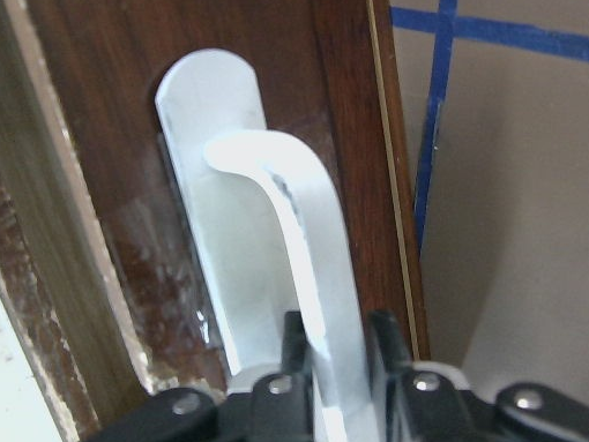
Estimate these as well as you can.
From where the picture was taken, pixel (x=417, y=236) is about 314 millimeters away.
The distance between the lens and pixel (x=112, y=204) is 133 millimeters.
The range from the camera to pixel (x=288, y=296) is 159 millimeters.
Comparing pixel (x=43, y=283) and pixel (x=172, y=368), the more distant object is pixel (x=43, y=283).
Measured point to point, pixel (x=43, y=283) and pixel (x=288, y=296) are 85 millimeters apart.
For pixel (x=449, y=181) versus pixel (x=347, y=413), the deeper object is pixel (x=449, y=181).
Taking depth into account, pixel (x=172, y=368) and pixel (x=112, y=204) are 49 millimeters apart.
